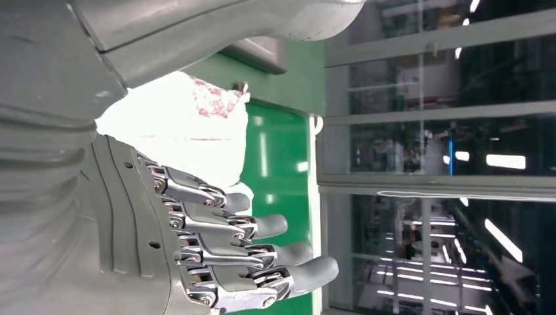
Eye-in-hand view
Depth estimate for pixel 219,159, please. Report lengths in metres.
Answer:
0.392 metres
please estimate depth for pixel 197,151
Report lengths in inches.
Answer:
13.8 inches
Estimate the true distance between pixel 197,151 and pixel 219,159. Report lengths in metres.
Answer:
0.046 metres
